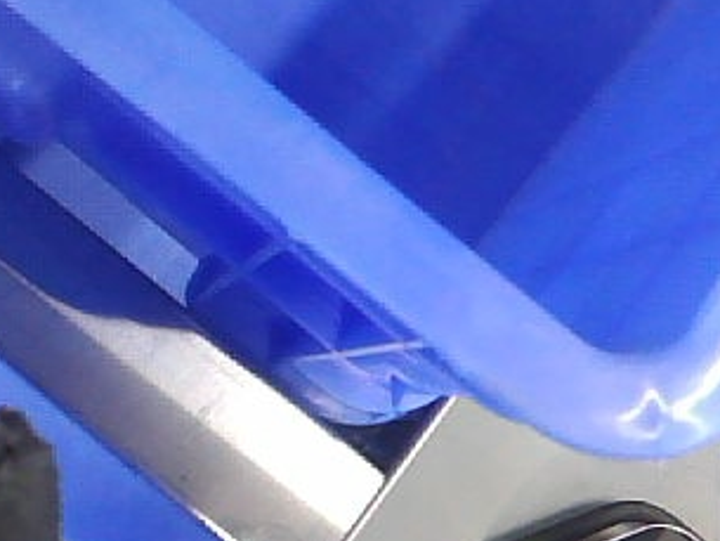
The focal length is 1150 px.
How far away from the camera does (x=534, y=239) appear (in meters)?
0.30

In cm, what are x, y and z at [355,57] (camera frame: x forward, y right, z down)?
(34.5, -0.1, -6.4)

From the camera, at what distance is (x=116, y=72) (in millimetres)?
158

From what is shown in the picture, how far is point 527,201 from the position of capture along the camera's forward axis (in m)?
0.34

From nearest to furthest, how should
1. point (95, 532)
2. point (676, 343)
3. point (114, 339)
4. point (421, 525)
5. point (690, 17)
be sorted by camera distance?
point (95, 532) < point (676, 343) < point (114, 339) < point (690, 17) < point (421, 525)

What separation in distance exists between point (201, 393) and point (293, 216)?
14.7 cm

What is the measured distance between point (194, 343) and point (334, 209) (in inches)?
5.74

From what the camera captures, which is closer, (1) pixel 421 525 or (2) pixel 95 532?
(2) pixel 95 532

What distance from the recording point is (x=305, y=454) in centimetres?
30.7

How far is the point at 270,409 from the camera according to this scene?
1.001 ft

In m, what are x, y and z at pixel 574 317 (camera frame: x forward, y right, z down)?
(0.229, 0.043, 0.009)

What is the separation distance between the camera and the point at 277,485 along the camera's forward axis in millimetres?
304

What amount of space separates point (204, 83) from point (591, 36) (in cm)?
23.0

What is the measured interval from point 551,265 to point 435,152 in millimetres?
90

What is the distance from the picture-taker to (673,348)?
17.7cm

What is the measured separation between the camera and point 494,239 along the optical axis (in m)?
0.34

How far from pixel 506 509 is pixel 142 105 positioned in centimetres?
91.1

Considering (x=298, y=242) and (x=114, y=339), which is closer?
(x=298, y=242)

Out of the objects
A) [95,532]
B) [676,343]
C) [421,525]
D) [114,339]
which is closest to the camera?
[95,532]

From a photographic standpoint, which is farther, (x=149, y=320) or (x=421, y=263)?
(x=149, y=320)

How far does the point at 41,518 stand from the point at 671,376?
103mm

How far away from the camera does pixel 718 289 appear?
0.597 feet

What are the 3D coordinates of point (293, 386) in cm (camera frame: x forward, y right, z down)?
(31.0, -1.8, 3.1)
